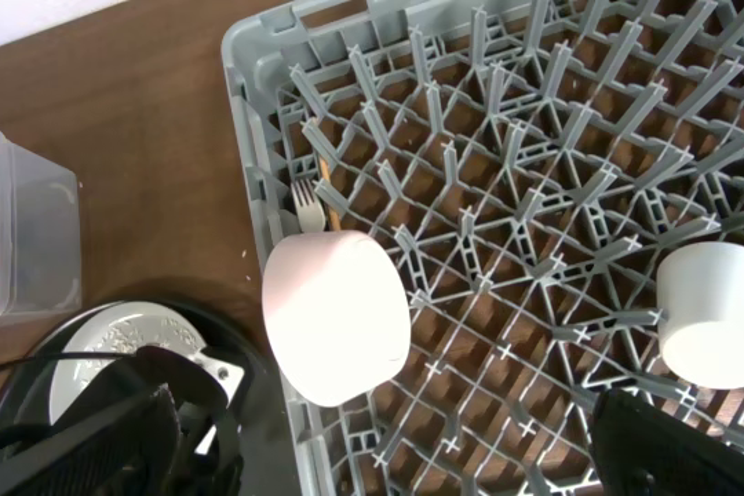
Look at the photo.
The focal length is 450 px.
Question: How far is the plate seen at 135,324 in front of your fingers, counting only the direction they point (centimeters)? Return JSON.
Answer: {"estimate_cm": 30.6}

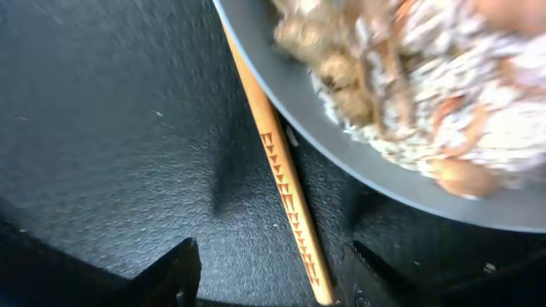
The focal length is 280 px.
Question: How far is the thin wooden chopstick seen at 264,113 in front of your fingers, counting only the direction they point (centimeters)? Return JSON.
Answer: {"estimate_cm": 1.4}

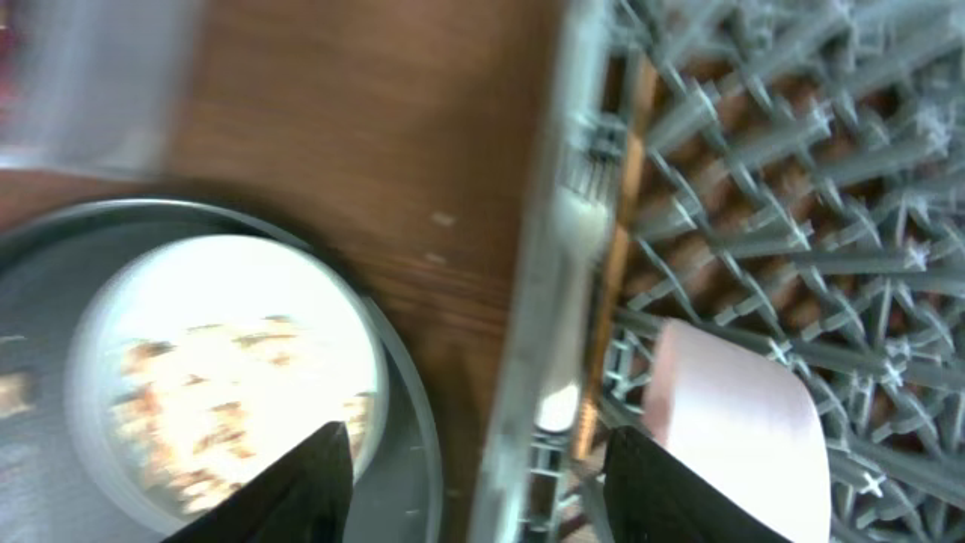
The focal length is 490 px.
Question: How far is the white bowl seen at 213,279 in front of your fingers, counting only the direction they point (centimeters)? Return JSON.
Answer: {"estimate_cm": 20.9}

